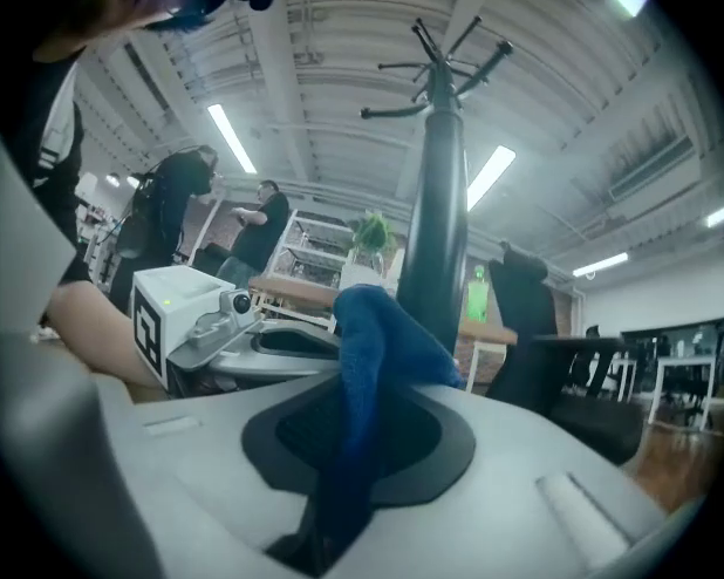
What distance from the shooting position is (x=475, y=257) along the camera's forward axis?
10.083 ft

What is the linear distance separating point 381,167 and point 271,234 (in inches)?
83.50

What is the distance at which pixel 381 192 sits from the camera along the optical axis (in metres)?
2.933

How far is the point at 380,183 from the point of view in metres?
2.729

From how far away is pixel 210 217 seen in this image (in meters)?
2.772

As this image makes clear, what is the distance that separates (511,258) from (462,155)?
0.795 metres

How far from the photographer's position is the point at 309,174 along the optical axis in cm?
253.1

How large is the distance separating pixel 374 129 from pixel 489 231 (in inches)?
98.13

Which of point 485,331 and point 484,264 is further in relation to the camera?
point 484,264

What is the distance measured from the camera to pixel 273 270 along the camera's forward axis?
7.198 ft

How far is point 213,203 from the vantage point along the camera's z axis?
2.827 meters

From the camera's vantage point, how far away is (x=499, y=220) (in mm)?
2321

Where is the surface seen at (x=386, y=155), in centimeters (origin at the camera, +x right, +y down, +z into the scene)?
(33.8, -192.6, 215.7)

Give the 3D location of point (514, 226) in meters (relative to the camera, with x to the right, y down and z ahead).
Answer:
(2.810, -1.146, 2.528)

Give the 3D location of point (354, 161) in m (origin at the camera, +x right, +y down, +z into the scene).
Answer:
(-0.126, -1.994, 2.385)

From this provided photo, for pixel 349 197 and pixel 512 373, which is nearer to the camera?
pixel 512 373

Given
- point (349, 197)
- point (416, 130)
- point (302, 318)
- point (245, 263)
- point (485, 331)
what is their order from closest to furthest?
point (485, 331)
point (245, 263)
point (416, 130)
point (302, 318)
point (349, 197)

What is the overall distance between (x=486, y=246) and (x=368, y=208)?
2368 millimetres

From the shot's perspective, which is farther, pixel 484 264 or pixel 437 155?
pixel 484 264

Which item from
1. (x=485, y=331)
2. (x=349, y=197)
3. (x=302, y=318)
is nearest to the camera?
(x=485, y=331)

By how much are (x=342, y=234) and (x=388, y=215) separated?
0.987 m

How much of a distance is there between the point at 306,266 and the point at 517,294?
2.769 metres

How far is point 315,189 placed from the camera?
2.696 metres
